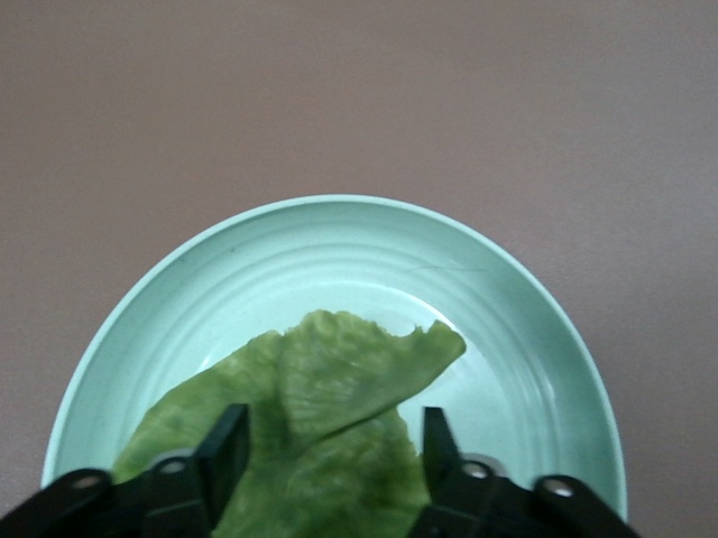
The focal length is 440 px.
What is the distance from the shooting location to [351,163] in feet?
0.736

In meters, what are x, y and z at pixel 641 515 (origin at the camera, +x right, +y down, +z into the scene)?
(0.117, 0.102, 0.182)

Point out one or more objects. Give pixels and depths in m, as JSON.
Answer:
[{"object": "leaf", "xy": [338, 382], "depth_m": 0.168}]

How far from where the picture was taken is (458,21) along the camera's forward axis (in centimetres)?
26.7

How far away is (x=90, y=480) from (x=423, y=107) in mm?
222

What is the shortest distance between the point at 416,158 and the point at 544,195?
7.1 cm

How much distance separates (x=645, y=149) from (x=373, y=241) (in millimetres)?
179

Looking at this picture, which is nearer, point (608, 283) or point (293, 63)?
point (608, 283)

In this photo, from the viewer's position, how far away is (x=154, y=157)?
0.213m

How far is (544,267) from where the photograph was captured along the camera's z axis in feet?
0.709

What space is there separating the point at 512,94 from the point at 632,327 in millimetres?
144

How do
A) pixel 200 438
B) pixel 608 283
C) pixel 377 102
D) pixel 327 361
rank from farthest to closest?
pixel 377 102 → pixel 608 283 → pixel 327 361 → pixel 200 438

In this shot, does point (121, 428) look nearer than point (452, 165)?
Yes

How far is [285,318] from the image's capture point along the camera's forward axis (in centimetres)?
18.6

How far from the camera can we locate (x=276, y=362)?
17.0 centimetres

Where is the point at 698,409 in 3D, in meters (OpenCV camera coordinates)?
(0.156, 0.063, 0.200)

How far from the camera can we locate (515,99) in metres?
0.251

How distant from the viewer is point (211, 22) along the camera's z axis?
9.69 inches
